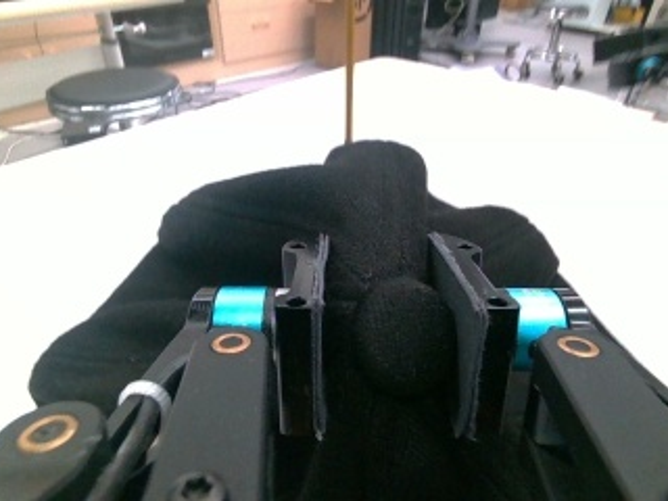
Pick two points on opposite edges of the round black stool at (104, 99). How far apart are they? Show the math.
Real size ≈ 30.3 cm
Edges: (55, 115), (177, 78)
Apparent size = √((177 - 55)² + (115 - 78)²) = 127 px
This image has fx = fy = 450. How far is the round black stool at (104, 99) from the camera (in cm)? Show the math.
Depth = focal length · real size / apparent size = 450 · 30.3 / 127 = 107.4 cm
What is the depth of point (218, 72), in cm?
284.8
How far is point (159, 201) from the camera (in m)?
0.363
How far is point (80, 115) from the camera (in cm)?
103.0
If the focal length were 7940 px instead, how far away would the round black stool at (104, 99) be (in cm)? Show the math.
Depth = focal length · real size / apparent size = 7940 · 30.3 / 127 = 1894.3 cm
